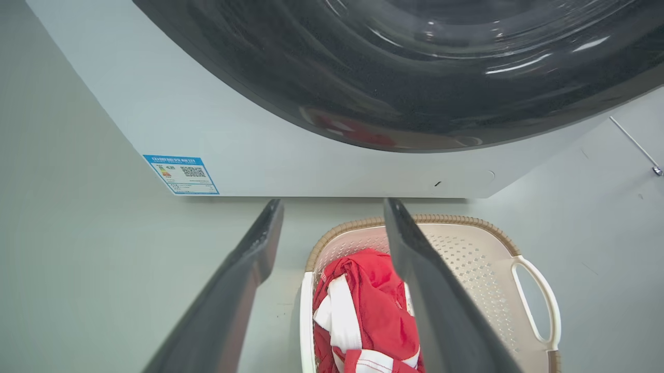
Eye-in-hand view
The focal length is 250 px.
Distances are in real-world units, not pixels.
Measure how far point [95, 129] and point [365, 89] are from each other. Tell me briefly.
Straight line: 53.8 centimeters.
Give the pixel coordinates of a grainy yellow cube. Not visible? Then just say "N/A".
N/A
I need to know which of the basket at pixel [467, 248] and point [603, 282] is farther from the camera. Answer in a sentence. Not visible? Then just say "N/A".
Point [603, 282] lies farther out.
